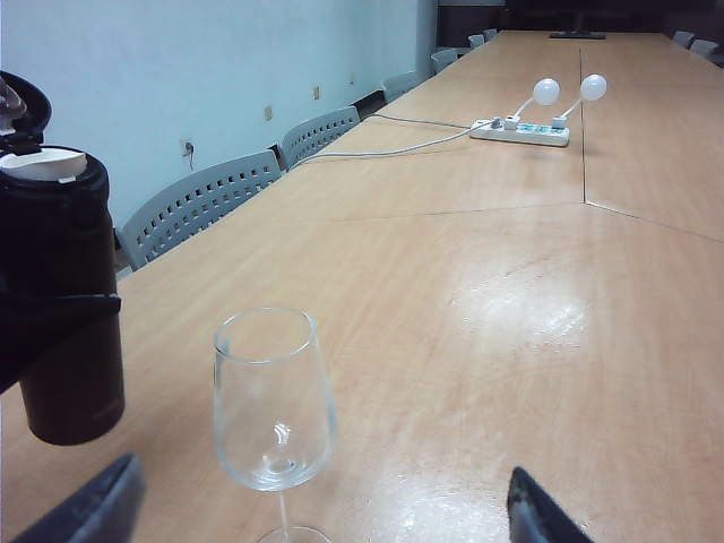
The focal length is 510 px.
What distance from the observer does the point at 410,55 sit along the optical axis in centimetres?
591.6

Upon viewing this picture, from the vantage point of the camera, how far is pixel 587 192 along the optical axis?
1146 millimetres

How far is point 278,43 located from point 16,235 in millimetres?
3864

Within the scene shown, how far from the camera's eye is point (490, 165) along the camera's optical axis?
1329 mm

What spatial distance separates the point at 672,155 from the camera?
4.527 ft

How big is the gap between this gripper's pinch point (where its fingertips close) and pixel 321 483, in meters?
0.415

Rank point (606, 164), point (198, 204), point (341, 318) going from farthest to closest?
point (606, 164)
point (198, 204)
point (341, 318)

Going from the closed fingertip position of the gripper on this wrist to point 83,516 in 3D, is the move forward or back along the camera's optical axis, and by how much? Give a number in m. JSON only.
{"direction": "back", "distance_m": 0.018}

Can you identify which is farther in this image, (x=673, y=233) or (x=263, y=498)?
(x=673, y=233)

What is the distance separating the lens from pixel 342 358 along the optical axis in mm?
641

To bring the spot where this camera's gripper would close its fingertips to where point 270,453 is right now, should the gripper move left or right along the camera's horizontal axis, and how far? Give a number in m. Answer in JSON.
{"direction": "left", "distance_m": 0.048}

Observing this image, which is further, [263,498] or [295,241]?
[295,241]

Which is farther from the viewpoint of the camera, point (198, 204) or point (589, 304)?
point (198, 204)

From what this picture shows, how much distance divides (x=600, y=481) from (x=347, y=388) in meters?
0.270

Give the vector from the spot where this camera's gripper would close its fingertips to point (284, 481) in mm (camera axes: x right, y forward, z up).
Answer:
(-41, 213, -89)

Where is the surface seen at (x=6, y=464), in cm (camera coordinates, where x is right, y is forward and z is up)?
(-35.0, 49.6, -18.8)

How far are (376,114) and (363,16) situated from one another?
378.3 centimetres

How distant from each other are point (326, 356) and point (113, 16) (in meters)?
2.498

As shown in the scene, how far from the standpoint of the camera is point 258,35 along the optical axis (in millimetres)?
3522

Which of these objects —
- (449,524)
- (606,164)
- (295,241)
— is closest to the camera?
(449,524)

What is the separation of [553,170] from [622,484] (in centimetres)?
95.4

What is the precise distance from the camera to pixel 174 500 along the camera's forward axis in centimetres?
46.2

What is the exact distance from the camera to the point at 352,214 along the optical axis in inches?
41.57

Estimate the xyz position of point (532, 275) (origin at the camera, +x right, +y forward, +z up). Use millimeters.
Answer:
(261, 820, -9)

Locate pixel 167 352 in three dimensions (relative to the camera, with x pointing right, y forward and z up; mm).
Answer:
(-254, 654, -104)

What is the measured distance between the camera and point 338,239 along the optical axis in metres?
0.951

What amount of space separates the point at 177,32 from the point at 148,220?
2337mm
